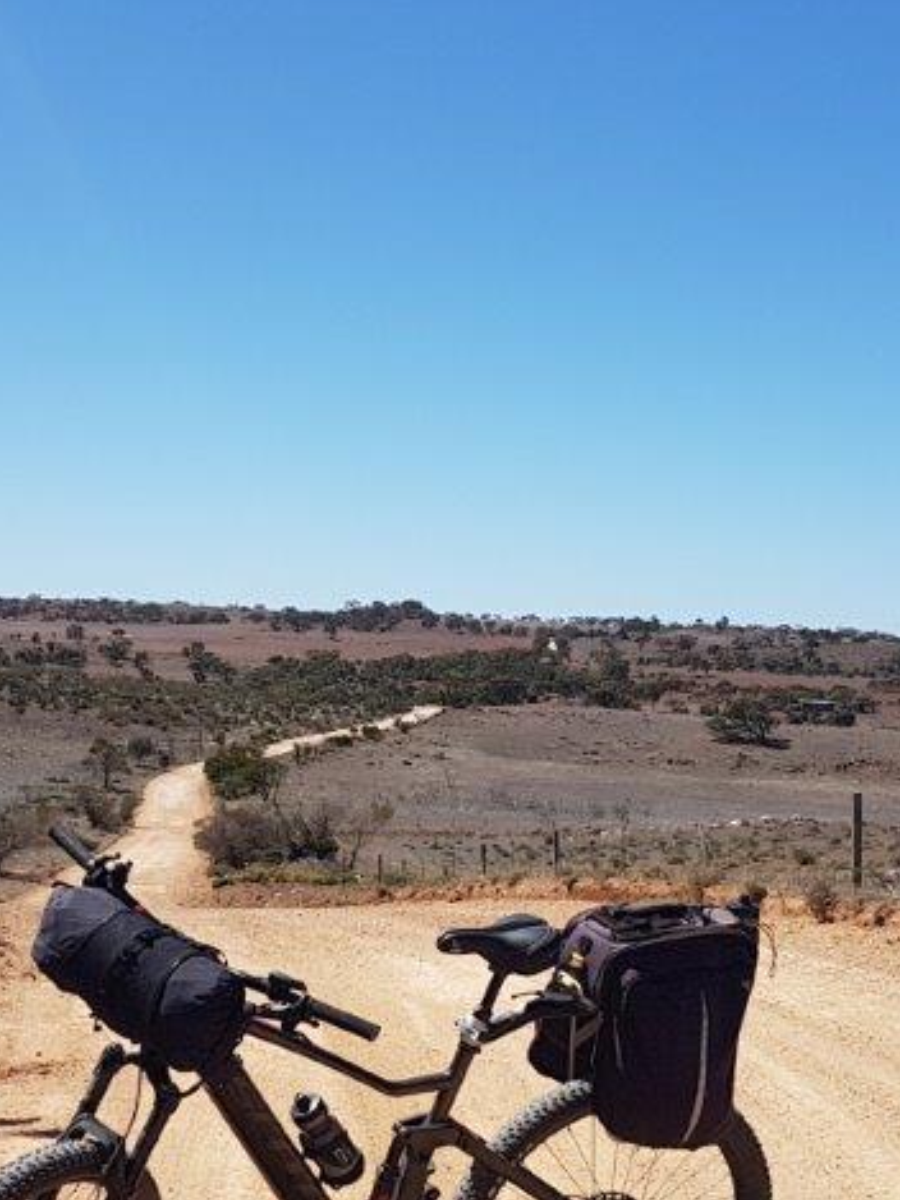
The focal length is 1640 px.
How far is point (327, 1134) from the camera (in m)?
4.230
